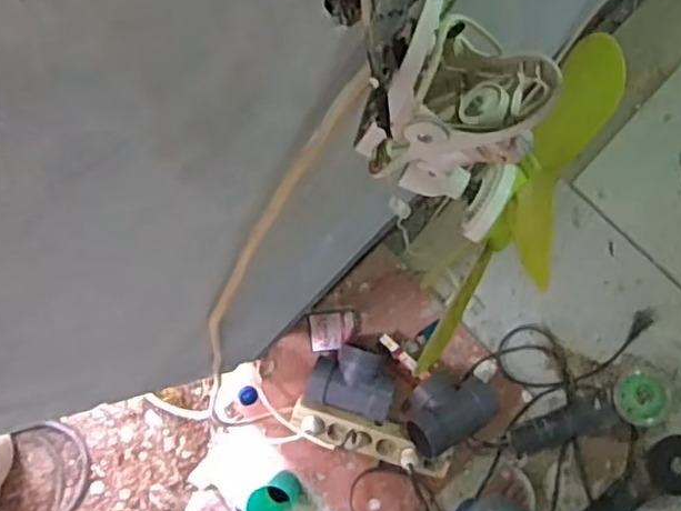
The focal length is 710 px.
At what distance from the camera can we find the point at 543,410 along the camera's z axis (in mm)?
1244

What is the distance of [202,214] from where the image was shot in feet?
1.41

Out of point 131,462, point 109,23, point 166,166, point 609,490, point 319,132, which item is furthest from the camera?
point 131,462

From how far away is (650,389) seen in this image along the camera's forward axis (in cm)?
113.3

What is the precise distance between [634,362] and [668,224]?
0.27m

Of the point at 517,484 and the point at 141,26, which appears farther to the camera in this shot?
the point at 517,484

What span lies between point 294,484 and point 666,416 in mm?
690

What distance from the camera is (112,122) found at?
0.28 m

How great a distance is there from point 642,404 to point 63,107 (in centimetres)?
111.6

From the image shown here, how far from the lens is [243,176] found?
1.390 ft

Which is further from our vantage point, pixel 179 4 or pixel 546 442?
pixel 546 442

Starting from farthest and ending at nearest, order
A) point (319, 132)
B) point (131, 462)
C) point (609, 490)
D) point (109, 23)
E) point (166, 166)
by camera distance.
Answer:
point (131, 462) > point (609, 490) > point (319, 132) > point (166, 166) > point (109, 23)

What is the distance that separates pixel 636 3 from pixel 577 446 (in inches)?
32.41

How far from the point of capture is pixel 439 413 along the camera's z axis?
118.9 centimetres

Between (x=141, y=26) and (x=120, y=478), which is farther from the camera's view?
(x=120, y=478)

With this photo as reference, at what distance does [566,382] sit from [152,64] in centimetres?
112.7

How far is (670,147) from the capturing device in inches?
48.39

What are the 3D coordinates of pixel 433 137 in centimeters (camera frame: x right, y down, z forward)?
(5.5, -6.7, 40.5)

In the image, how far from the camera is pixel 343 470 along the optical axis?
1.27 m

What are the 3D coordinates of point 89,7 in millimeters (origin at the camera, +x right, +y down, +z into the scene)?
(-70, -71, 217)

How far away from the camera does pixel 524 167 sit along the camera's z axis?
55.4 cm

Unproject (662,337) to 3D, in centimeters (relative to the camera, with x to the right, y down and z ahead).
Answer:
(58.4, 14.9, 121.2)

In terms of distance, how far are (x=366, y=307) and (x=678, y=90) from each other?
2.234 feet
